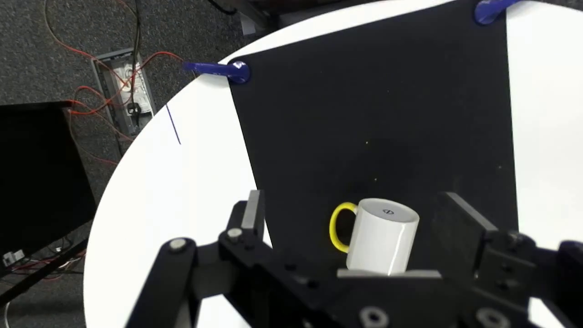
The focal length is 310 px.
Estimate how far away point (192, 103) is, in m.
0.468
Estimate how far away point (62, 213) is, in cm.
121.3
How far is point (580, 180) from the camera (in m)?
0.429
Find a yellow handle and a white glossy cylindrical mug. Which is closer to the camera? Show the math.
Yellow handle: pixel (347, 205), depth ≈ 45.5 cm
White glossy cylindrical mug: pixel (385, 222), depth ≈ 39.2 cm
Compare the depths: 39.2 < 45.5
Closer to the camera: white glossy cylindrical mug
